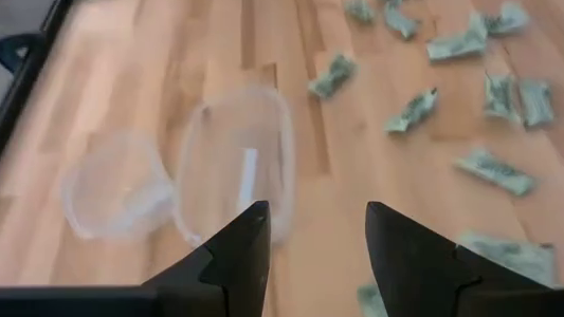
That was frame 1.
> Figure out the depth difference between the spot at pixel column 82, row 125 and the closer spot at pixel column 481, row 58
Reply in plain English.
My estimate is 101 millimeters.
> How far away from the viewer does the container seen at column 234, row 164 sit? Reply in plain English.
335 millimeters from the camera.
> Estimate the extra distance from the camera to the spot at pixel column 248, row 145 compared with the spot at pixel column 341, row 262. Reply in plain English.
My estimate is 80 millimeters.
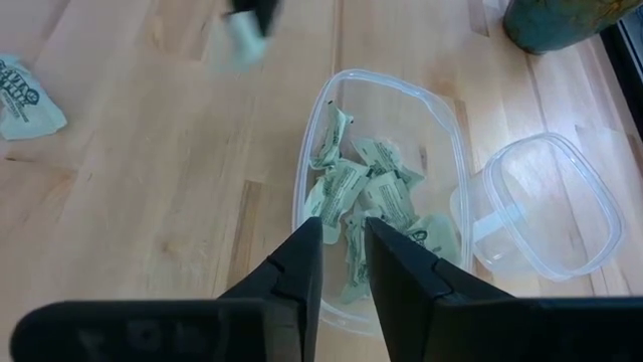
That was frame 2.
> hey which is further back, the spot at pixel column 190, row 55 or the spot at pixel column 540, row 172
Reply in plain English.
The spot at pixel column 540, row 172 is the more distant one.
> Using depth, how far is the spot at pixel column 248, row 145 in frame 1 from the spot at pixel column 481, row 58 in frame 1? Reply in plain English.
Around 241 millimeters, point to point.
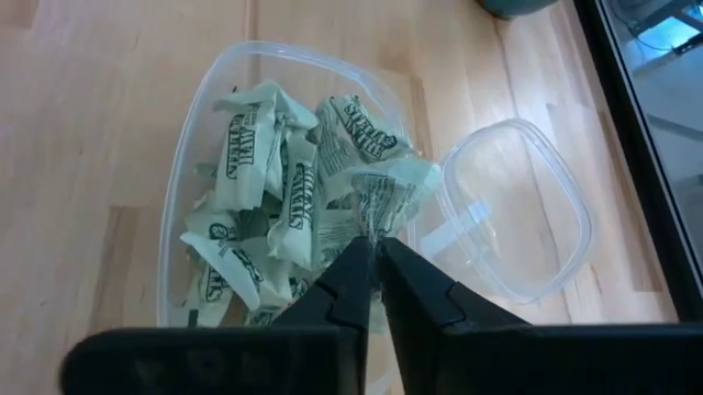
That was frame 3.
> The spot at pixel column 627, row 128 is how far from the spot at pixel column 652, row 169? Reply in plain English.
Looks like 46 millimeters.
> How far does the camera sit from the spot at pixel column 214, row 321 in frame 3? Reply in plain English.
It's about 133 millimeters away.
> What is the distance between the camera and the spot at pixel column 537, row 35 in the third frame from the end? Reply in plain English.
319 millimeters, roughly.
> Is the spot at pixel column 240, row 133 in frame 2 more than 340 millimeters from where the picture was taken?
No
